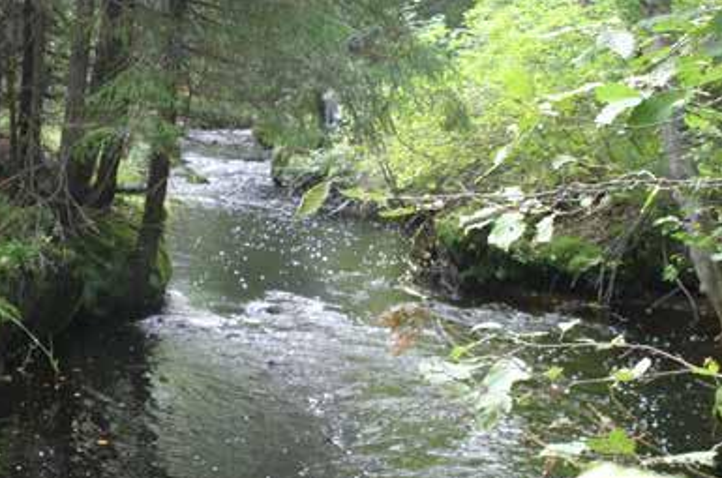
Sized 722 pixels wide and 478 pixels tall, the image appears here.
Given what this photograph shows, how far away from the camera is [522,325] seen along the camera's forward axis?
34.8 ft

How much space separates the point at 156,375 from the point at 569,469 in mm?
3694

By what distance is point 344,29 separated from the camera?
9.35 m

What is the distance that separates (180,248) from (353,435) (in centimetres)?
734

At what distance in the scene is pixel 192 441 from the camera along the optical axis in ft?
22.9

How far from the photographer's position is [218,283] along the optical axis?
12.1 meters

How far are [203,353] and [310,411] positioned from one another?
1846mm

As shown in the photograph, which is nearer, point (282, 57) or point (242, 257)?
point (282, 57)

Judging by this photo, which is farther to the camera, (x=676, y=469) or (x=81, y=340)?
(x=81, y=340)

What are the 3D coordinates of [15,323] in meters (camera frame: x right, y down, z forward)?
(-2.93, 0.72, 8.18)

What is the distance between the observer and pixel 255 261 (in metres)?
13.5

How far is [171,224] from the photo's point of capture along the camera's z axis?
15.4m

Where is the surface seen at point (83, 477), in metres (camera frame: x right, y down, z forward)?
(-1.78, 1.53, 6.14)

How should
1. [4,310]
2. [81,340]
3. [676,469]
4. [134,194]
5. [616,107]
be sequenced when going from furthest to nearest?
[134,194] → [81,340] → [4,310] → [676,469] → [616,107]

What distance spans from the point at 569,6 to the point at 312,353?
251 inches

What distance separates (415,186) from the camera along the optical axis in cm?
1310

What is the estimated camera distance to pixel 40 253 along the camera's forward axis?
8549 mm

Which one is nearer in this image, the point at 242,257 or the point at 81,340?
the point at 81,340

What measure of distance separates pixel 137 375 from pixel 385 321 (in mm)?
6514

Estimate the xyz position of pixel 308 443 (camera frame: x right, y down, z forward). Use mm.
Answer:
(-385, 1496, 7099)

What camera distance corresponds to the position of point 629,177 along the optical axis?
2.33 m

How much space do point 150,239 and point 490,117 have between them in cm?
506

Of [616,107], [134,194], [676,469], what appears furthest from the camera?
[134,194]
